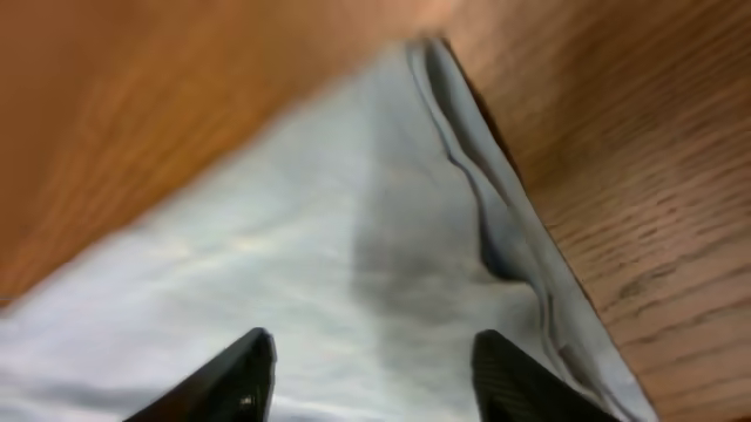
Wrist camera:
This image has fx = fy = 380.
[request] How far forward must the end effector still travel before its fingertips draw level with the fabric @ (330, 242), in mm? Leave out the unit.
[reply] 56
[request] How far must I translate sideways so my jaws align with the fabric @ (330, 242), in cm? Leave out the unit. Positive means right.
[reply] -1.6
